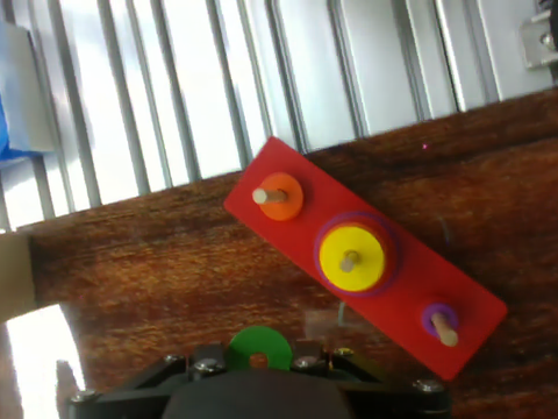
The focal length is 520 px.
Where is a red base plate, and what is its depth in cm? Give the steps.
Location: (428, 283)
Edge pixels: (247, 170), (479, 345)
Span in the image = √((479 − 247)² + (345 − 170)²) = 291 px
Physical span ≈ 17.7 cm
Distance = focal length × physical span ÷ span in the image = 520 × 17.7 ÷ 291 = 31.6 cm
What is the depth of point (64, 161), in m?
0.39
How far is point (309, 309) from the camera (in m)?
0.35
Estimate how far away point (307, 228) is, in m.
0.33
